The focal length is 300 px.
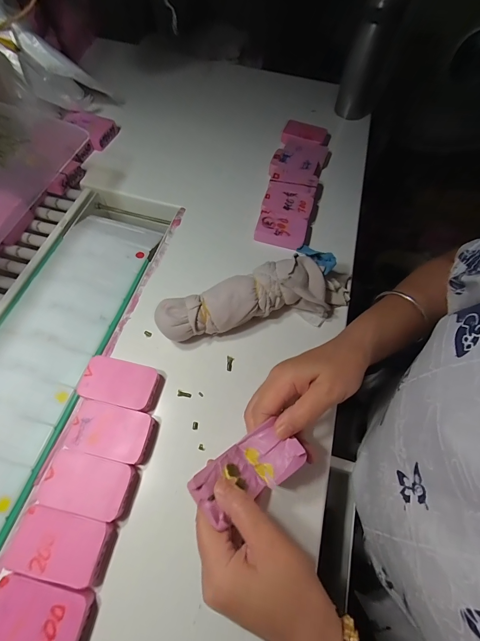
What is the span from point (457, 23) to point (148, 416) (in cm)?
74.2

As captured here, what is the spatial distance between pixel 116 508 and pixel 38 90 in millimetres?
584

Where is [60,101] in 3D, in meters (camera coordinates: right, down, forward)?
(-0.286, -0.349, 0.485)

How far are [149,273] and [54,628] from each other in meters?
0.333

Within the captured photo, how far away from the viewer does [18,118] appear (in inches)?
14.47

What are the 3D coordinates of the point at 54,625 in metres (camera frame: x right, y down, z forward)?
(-0.136, 0.224, 0.223)

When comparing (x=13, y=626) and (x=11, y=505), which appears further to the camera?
(x=11, y=505)

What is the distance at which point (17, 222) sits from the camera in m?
0.398

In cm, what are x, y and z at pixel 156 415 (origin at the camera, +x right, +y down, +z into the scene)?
(-8.6, 9.8, 31.3)

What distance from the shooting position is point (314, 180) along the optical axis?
1.506ft

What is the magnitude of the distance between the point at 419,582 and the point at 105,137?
0.660m

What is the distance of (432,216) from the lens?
44.68 inches

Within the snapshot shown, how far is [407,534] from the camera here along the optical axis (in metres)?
0.232

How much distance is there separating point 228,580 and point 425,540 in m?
0.141

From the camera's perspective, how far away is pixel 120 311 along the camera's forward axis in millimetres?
361

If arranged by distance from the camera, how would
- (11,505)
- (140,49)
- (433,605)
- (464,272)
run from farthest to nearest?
(140,49) > (464,272) > (11,505) > (433,605)

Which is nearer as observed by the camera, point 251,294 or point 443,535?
point 443,535

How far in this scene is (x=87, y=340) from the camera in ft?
1.106

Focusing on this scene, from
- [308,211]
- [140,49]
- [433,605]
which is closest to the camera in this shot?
[433,605]

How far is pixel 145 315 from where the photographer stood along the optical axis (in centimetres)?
36.6

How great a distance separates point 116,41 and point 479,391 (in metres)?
0.917

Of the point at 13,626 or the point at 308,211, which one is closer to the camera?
the point at 13,626

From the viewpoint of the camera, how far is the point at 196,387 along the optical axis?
32.7 cm
